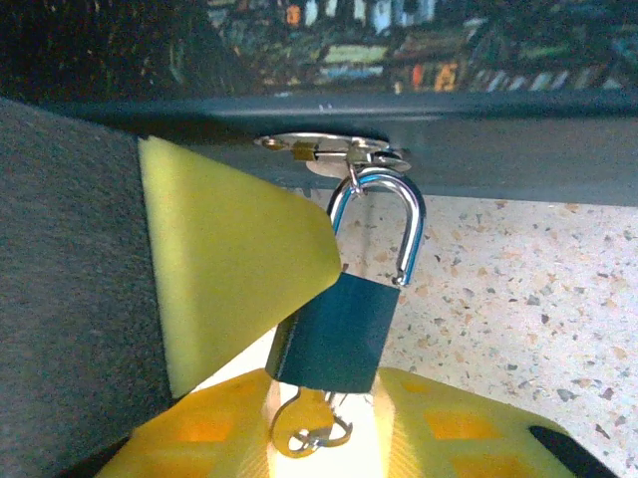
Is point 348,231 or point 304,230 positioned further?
point 348,231

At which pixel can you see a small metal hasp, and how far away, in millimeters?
(329, 150), 77 millimeters

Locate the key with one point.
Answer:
[300,423]

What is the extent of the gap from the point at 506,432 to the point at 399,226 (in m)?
0.071

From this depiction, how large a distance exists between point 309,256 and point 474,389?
73 mm

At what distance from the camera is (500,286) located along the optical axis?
0.371 feet

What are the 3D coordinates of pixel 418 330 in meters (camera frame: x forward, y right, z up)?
(0.120, 0.030, -0.027)

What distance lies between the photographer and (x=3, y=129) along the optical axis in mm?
38

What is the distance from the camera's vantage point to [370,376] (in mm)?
94

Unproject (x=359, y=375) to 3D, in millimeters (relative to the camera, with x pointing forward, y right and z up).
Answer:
(92, 9, -32)

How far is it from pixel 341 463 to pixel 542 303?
7.9cm

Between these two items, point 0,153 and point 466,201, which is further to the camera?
point 466,201

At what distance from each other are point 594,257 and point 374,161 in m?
0.071

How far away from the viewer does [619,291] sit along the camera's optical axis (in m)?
0.104

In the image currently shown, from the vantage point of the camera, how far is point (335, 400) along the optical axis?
0.094 metres

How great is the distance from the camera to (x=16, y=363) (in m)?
0.037

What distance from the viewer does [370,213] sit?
0.126m

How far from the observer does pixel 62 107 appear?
71mm

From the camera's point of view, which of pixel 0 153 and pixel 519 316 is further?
pixel 519 316

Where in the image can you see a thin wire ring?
[325,435]

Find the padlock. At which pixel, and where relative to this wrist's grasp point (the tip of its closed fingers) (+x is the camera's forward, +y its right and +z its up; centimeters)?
(335,333), offset (-0.4, 0.2, 1.4)
